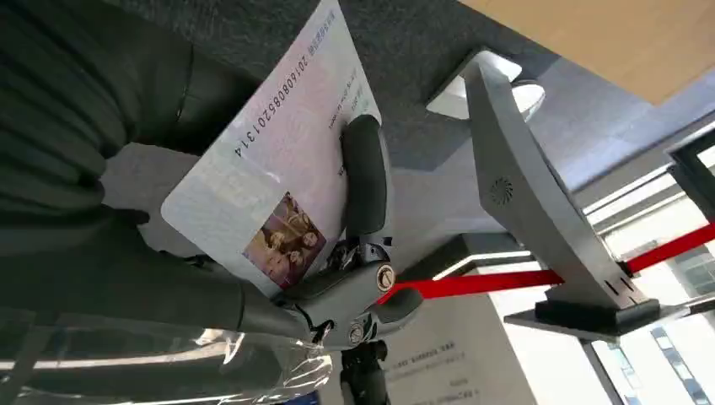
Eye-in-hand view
Q: Between the surface at (x=467, y=56) and the surface at (x=491, y=312), which is at greater depth?
A: surface at (x=491, y=312)
Q: is the surface at (x=455, y=389) behind the surface at (x=530, y=222) depth-wise
Return a boolean.
A: true
Q: What's the z-distance of the surface at (x=473, y=337) from the camera, in meters? Digits only.
A: 3.11
Q: how far away is the surface at (x=648, y=48) from the camera in this shot
In meters, please. Digits only.
A: 0.39
Q: How far away from the viewer does the surface at (x=478, y=24) sit, in meters? Digits only.
A: 1.24
Q: Taking depth into account, what's the distance between the surface at (x=530, y=222) and the surface at (x=478, y=24), in meters? Digits only.
A: 0.69
